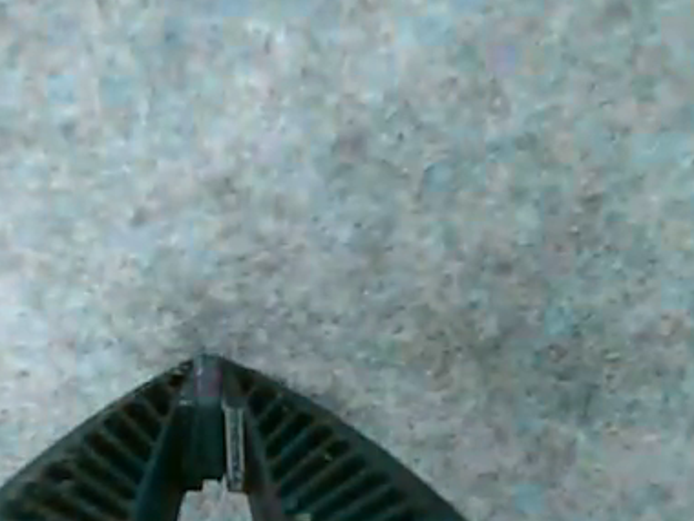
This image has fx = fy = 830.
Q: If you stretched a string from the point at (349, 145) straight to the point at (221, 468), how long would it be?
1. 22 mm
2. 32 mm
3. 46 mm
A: 3. 46 mm
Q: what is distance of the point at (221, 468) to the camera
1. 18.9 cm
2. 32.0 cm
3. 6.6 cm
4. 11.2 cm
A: 4. 11.2 cm
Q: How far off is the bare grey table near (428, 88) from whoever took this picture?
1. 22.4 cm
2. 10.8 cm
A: 2. 10.8 cm
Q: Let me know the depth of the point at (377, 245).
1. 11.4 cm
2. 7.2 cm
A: 1. 11.4 cm
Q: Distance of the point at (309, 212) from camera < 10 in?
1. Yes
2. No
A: 1. Yes
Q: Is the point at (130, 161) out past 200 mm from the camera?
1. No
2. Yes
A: 1. No
